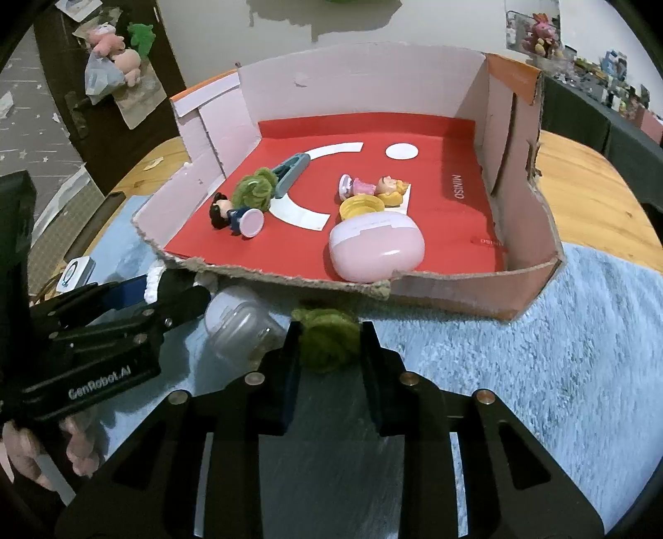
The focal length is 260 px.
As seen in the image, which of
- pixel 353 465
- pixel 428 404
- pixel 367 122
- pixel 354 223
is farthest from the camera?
pixel 367 122

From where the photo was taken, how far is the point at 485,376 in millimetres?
104

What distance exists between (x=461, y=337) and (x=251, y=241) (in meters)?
0.149

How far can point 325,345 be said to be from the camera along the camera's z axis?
112 millimetres

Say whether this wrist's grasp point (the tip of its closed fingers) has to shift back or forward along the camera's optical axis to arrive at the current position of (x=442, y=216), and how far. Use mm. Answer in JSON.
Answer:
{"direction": "forward", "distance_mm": 32}

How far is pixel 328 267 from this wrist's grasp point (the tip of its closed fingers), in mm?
46

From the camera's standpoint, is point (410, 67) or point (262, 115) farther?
point (262, 115)

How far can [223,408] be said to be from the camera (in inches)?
2.44

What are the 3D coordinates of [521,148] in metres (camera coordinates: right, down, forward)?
(0.116, -0.075, 0.104)

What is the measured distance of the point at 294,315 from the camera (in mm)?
132

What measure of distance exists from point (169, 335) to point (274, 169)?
0.160m

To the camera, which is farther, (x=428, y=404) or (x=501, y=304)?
(x=501, y=304)

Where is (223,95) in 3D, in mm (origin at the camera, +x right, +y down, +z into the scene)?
(-108, -186, 198)

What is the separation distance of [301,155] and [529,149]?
188 millimetres

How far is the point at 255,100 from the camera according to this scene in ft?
0.718

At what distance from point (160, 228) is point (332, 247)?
0.156 metres

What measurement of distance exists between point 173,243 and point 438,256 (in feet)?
0.686

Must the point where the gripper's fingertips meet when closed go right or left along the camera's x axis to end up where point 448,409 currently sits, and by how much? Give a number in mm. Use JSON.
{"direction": "right", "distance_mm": 37}

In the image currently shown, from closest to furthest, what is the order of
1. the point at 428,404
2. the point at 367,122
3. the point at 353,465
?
1. the point at 428,404
2. the point at 353,465
3. the point at 367,122

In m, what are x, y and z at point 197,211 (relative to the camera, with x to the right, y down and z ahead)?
(-0.126, -0.062, 0.218)

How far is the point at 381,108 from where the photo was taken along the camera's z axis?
0.706ft

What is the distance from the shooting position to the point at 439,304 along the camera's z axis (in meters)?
0.120

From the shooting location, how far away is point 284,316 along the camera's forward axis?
14.4 cm

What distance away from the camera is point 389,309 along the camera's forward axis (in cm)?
13.5

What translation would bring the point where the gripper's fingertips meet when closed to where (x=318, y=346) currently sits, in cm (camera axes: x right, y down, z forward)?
(-0.5, -0.4, -1.7)

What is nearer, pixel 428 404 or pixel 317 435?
pixel 428 404

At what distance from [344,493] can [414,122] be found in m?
0.300
